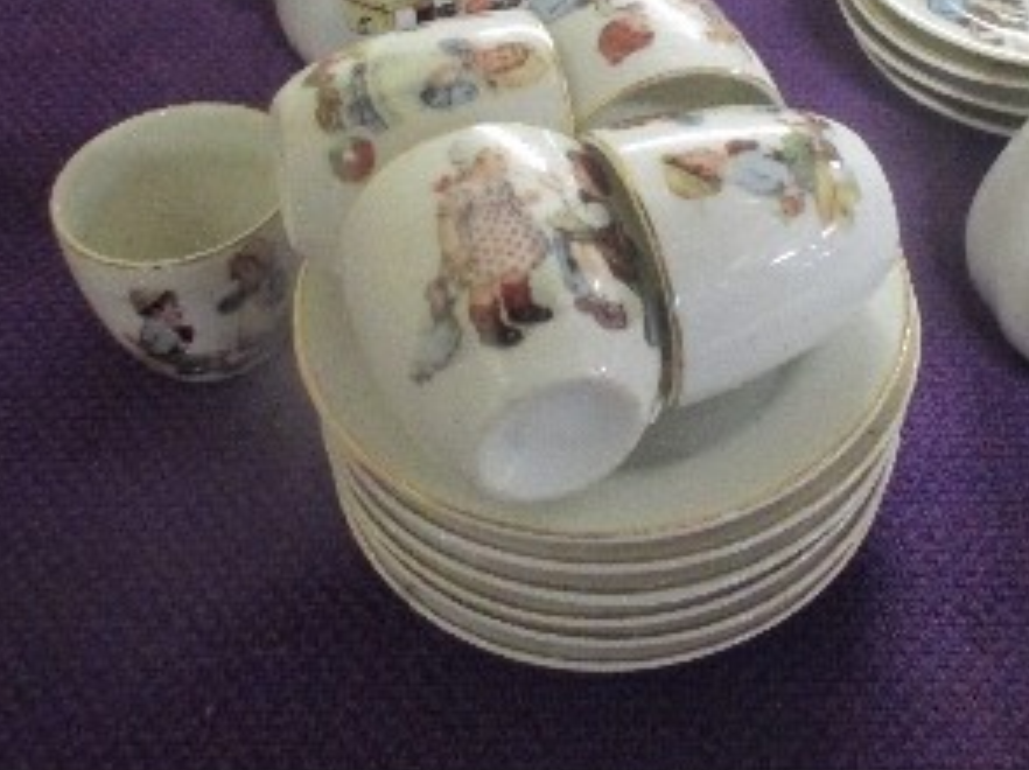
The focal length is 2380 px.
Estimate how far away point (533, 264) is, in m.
0.402
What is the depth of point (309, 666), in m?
0.463
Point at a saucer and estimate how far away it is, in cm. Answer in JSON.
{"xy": [666, 467], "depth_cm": 42.8}
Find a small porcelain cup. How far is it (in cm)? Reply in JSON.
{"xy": [505, 309], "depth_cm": 40.0}
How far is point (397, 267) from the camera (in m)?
0.411
